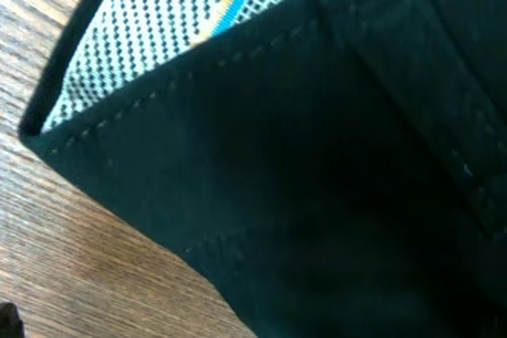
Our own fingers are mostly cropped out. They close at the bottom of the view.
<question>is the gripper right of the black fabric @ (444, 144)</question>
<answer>Nope.</answer>
